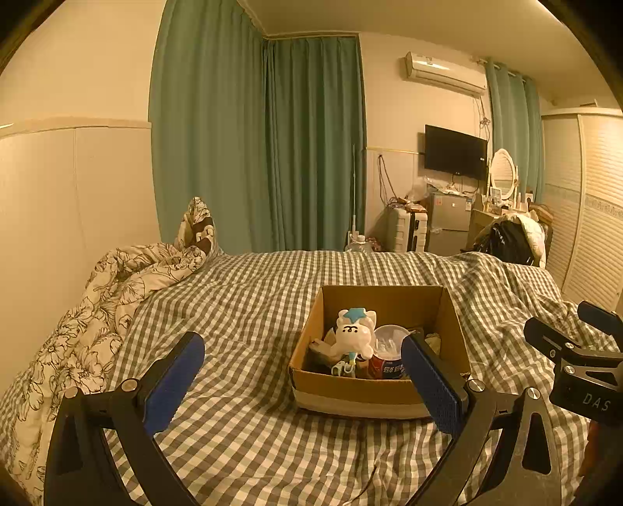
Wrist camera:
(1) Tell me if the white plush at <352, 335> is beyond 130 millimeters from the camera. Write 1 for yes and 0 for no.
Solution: 1
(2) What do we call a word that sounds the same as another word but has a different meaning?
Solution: It is called a homophone.
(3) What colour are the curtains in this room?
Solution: The curtains are green.
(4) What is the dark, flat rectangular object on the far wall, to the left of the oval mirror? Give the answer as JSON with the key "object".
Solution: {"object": "television"}
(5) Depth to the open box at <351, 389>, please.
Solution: 239 millimeters
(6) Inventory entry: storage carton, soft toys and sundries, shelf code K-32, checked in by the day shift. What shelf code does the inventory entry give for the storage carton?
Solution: Shelf code K-32
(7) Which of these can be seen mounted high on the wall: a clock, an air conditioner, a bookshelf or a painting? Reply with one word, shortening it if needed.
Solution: Conditioner
